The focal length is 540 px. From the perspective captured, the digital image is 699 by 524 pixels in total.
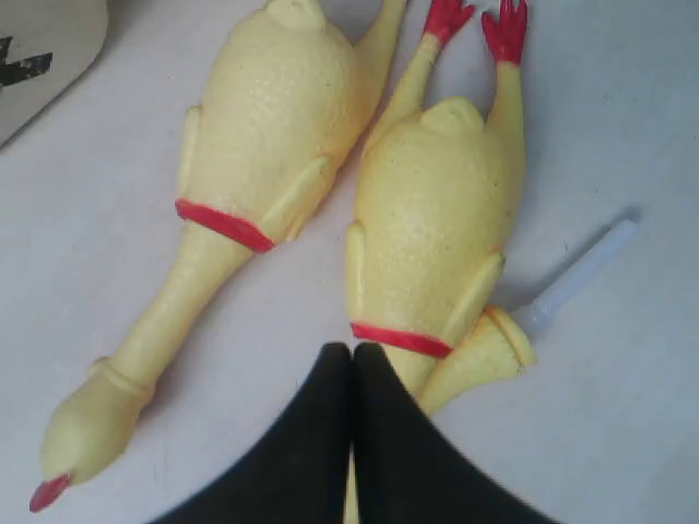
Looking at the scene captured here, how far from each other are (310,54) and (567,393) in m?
0.23

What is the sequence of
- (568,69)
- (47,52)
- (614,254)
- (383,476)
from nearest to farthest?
(383,476), (47,52), (614,254), (568,69)

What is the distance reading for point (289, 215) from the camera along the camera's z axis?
27.2cm

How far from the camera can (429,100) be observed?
331 mm

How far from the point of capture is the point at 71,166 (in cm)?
31.5

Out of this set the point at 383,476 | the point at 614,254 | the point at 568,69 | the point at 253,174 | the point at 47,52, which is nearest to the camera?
the point at 383,476

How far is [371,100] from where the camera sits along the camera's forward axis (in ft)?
0.98

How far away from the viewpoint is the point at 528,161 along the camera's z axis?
1.072 ft

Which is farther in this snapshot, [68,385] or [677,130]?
[677,130]

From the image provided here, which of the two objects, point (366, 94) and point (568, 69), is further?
point (568, 69)

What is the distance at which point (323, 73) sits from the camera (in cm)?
25.4

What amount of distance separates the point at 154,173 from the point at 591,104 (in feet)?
0.88

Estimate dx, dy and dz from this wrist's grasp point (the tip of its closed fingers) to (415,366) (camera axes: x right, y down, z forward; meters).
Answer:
(0.030, 0.028, 0.131)

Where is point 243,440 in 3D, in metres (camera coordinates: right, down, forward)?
(-0.058, 0.112, 0.297)

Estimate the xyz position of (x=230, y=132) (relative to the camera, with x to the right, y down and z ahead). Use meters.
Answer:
(-0.055, -0.050, 0.255)

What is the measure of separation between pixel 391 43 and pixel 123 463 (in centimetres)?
28.2

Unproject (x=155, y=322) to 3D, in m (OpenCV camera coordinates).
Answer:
(-0.092, 0.041, 0.260)

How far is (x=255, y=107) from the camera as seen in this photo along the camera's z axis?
252mm

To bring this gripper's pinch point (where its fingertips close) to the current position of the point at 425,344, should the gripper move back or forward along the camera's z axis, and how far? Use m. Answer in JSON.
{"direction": "forward", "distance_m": 0.129}

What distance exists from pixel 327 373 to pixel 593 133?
29.2 centimetres

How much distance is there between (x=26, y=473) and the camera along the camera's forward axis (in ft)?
0.95

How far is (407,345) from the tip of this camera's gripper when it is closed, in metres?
0.13

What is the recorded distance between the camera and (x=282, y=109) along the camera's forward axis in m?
0.25

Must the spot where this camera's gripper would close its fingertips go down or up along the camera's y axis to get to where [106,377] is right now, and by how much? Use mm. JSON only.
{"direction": "down", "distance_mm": 34}

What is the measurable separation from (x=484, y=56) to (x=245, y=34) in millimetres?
155

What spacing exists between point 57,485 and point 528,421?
23.9cm

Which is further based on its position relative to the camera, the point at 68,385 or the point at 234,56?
the point at 68,385
